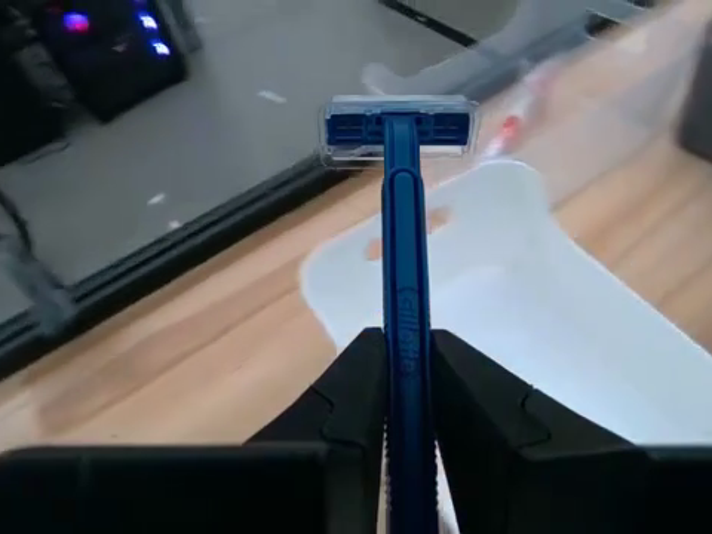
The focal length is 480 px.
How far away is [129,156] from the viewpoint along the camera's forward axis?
187.0 centimetres

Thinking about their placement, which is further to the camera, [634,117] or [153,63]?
[153,63]

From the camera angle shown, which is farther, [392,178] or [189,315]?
[189,315]

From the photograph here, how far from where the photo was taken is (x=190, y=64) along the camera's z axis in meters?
2.228

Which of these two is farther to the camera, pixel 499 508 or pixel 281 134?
pixel 281 134

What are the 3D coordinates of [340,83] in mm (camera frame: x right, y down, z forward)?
(-64, -752, 1980)

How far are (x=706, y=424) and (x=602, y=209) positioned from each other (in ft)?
0.507

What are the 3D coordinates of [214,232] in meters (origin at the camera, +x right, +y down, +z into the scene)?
(-0.101, -0.025, 0.346)

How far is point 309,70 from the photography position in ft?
6.810

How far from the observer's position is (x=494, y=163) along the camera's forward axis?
0.826ft

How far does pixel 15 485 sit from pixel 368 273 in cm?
23.5

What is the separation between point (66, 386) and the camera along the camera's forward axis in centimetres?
30.5

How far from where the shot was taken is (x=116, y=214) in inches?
66.24

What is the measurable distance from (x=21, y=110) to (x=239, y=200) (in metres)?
2.088

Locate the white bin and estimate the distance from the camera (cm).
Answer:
(583, 327), 26.4 cm

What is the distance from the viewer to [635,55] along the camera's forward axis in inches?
16.86

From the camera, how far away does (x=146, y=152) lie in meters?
1.870

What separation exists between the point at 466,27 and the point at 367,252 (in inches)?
86.52
